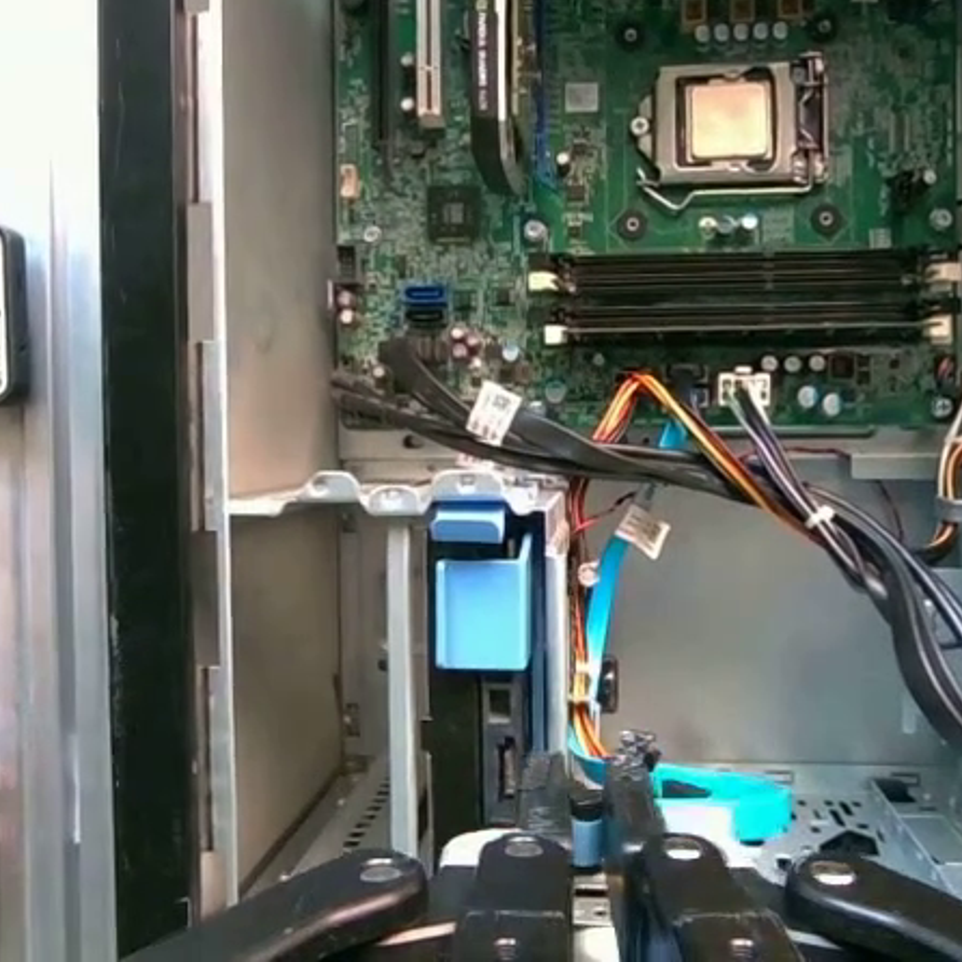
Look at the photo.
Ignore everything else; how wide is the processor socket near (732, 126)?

5 cm.

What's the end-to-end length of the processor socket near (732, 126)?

7 cm.

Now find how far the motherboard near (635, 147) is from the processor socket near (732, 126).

4 cm.

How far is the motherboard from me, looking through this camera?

33 cm.

